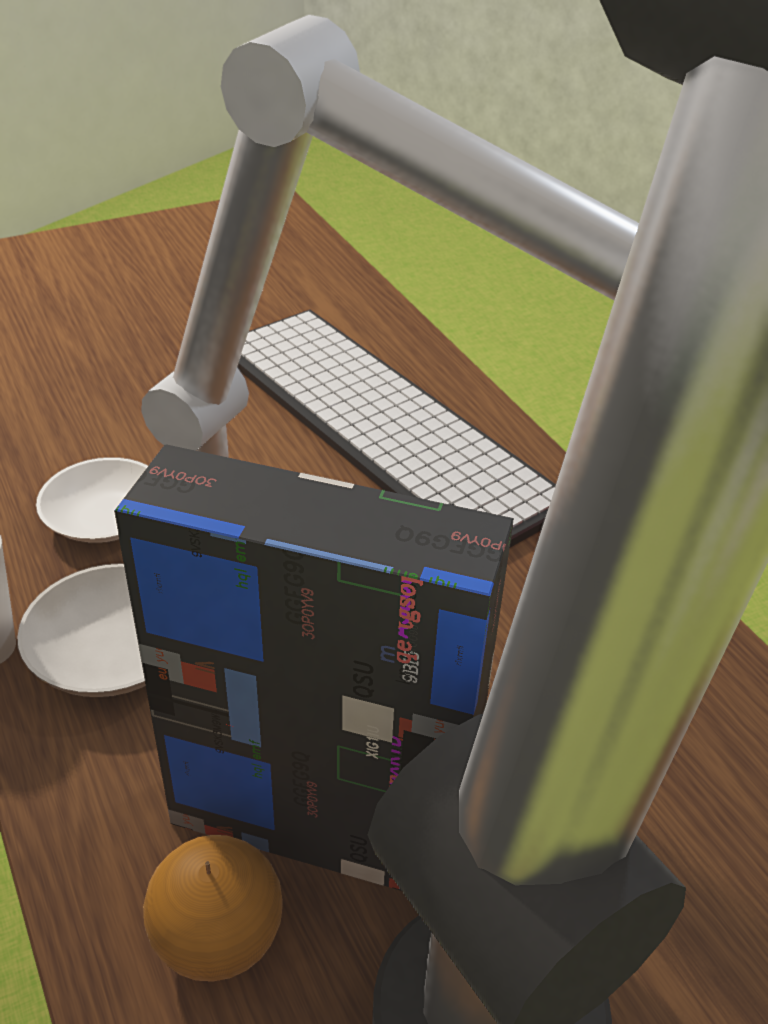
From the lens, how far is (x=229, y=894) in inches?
23.60

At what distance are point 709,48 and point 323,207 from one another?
3.243 m

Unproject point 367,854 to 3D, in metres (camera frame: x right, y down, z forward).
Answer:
(-0.011, 0.219, 0.667)

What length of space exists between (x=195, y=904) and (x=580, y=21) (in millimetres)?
3140

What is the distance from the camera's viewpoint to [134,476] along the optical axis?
976 millimetres

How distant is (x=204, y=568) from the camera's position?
0.540 meters

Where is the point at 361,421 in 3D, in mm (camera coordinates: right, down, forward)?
(-23, -91, 1052)

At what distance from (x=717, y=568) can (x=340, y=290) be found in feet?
3.277

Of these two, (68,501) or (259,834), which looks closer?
(259,834)

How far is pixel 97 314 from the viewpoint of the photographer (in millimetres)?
1227

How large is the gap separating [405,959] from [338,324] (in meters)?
0.783

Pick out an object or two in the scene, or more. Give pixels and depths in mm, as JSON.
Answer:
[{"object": "bowl", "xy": [84, 635], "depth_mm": 839}, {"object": "keyboard", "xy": [390, 423], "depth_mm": 1051}]

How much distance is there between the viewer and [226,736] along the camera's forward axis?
0.630 meters

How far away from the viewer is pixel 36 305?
48.76 inches

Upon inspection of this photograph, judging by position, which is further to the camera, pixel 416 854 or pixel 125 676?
pixel 125 676

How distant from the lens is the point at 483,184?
575 mm

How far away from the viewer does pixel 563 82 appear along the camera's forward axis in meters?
3.275

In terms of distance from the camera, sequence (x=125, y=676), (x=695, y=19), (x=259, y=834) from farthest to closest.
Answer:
(x=125, y=676) → (x=259, y=834) → (x=695, y=19)
